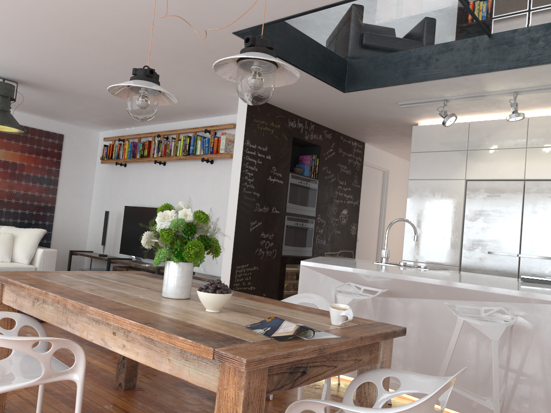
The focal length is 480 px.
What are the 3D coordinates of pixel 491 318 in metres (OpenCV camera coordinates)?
(1.25, 0.65, 2.78)

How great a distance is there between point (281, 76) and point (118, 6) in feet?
5.71

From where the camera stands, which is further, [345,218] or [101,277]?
[345,218]

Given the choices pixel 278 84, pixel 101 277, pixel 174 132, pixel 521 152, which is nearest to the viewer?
pixel 278 84

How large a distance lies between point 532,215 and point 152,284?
12.2 ft

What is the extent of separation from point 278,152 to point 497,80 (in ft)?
7.83

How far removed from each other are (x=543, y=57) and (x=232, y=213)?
309cm

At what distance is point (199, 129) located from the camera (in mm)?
6134

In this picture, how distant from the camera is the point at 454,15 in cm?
355

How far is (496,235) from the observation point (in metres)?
4.75

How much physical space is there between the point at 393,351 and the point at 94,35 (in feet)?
10.9

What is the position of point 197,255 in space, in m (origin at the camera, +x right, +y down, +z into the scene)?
(-0.35, 0.22, 2.12)

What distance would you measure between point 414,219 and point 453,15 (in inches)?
93.5

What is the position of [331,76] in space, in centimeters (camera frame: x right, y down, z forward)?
(52, -121, 443)

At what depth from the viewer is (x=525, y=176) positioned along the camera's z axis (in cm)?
463

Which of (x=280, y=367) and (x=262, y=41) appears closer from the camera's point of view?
(x=280, y=367)

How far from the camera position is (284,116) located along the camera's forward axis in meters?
5.52

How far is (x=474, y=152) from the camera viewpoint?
4970mm

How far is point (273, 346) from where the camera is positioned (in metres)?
1.42

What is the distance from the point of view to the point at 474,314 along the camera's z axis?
2834 millimetres

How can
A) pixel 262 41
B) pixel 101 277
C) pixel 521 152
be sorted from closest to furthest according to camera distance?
pixel 262 41 < pixel 101 277 < pixel 521 152

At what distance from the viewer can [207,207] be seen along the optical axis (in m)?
6.11

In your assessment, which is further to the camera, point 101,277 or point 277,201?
point 277,201
